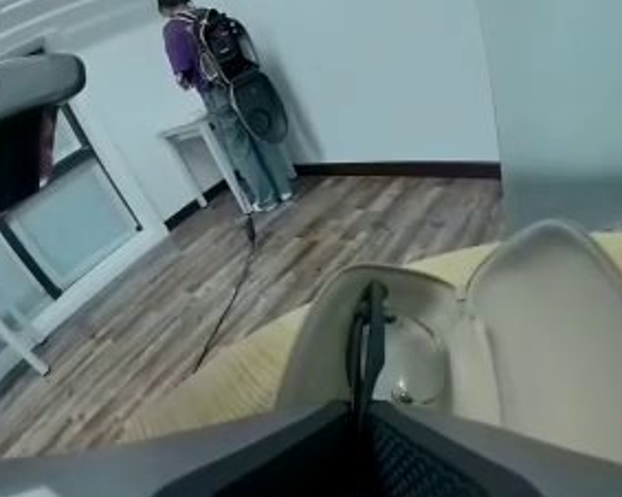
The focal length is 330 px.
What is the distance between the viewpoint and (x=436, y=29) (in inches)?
49.92

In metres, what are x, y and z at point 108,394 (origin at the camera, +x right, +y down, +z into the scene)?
(-0.960, 0.676, 1.401)

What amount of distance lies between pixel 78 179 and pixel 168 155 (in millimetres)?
778

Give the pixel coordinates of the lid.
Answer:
(598, 346)

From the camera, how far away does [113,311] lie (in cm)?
203.9

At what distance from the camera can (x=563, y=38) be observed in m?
0.655

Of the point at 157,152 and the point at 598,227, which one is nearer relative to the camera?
the point at 598,227

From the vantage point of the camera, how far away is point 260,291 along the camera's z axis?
1561 mm

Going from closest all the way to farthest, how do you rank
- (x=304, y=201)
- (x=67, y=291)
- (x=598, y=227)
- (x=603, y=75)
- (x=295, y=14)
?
(x=603, y=75), (x=598, y=227), (x=295, y=14), (x=304, y=201), (x=67, y=291)

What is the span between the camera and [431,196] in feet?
5.304

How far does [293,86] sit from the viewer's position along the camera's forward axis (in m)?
2.050

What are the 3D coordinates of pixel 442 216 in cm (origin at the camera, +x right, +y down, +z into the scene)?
(60.5, -14.8, 144.5)

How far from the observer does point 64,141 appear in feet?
7.684

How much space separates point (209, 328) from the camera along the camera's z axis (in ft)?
4.902

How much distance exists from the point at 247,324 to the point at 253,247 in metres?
0.608

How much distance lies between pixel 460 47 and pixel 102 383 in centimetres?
232.1

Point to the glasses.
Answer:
[368,346]

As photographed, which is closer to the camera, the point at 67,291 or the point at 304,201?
the point at 304,201

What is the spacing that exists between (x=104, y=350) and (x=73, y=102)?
1.796 meters
